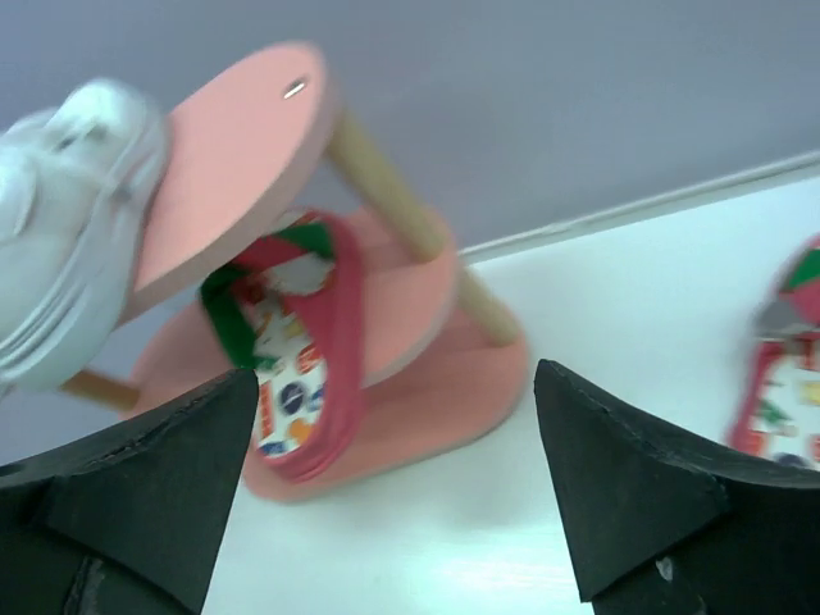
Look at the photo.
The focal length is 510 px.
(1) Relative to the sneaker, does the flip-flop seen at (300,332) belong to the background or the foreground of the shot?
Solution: The background.
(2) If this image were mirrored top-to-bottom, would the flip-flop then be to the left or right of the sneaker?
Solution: Right.
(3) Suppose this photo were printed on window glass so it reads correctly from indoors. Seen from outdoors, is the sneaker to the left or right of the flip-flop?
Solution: Right.
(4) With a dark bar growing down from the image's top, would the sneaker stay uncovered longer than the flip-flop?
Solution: No.
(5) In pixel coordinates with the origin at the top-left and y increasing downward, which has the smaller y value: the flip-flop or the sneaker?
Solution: The sneaker.
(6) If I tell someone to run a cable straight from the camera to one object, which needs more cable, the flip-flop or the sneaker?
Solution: The flip-flop.
